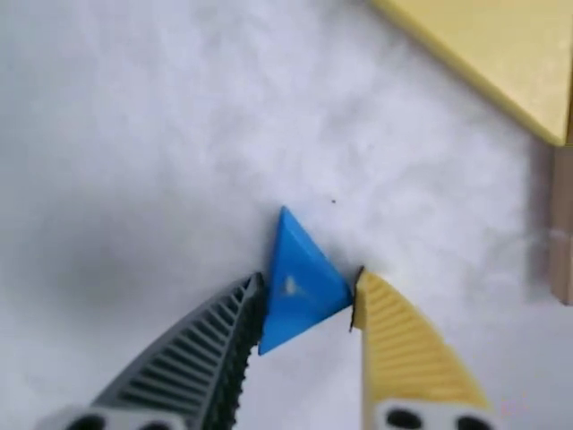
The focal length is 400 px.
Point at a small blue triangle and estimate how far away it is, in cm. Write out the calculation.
Pixel: (299, 284)
Edge pixels: (268, 280), (351, 292)
Size in the image = √((351 - 268)² + (292 - 280)²) = 84 px
Real size ≈ 2.4 cm
Depth = focal length × real size / size in the image = 400 × 2.4 / 84 = 11.4 cm
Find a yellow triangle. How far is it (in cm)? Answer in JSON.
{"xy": [491, 54], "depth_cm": 8.7}
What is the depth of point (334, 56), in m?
0.096
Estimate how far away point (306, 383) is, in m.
0.138
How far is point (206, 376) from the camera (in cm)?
8.5
